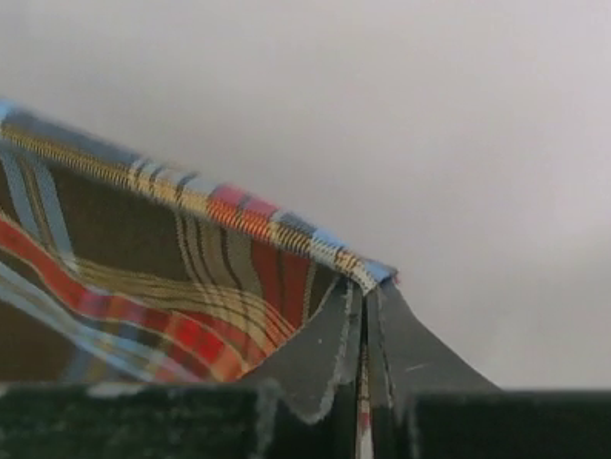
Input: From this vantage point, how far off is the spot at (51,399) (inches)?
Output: approximately 1.5 in
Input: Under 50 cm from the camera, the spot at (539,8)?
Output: yes
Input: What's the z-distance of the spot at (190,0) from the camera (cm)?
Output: approximately 46.0 cm
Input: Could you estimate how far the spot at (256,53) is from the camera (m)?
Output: approximately 0.444 m
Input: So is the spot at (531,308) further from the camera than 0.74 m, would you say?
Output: no
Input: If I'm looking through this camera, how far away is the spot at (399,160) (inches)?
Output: approximately 16.1 in
